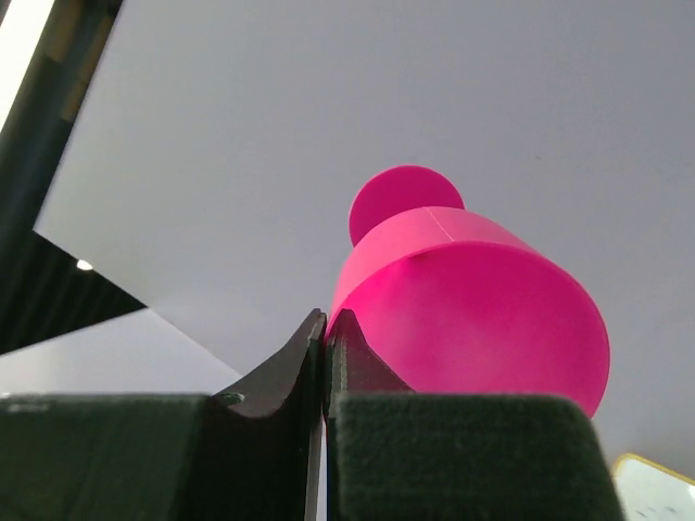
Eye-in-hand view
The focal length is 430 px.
What distance separates the spot at pixel (497, 305) from the camera?
A) 9.0 cm
B) 4.7 cm
C) 2.5 cm
D) 17.0 cm
D) 17.0 cm
Can you tell me which is farther away, the spot at pixel (301, 164) or the spot at pixel (518, 294)?
A) the spot at pixel (518, 294)
B) the spot at pixel (301, 164)
B) the spot at pixel (301, 164)
Is the spot at pixel (15, 240) further away from the camera than the spot at pixel (301, 330)?
A) Yes
B) No
A) Yes
How far is the spot at pixel (531, 136) away from the spot at pixel (576, 446)?
A) 108.2 cm
B) 41.5 cm
C) 67.0 cm
C) 67.0 cm
Estimate depth: the spot at pixel (531, 136).
A) 187.1 cm
B) 35.7 cm
C) 107.7 cm
D) 62.0 cm
D) 62.0 cm
